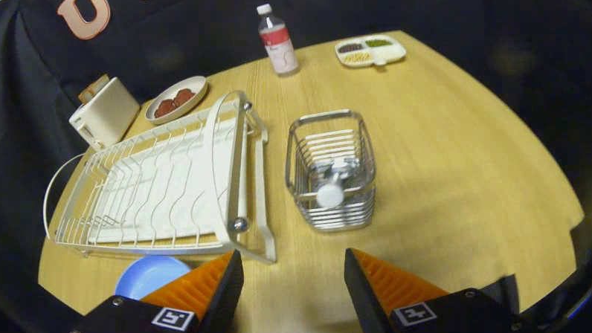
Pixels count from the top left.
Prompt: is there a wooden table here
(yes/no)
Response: yes

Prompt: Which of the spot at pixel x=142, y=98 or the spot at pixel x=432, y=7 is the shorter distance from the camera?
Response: the spot at pixel x=432, y=7

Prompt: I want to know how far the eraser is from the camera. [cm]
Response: I can't spot any eraser.

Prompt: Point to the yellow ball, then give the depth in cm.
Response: I can't find the yellow ball in this picture.

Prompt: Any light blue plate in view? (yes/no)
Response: yes

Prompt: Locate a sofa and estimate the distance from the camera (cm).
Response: There isn't a sofa in this view.

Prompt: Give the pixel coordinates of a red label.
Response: x=277, y=41

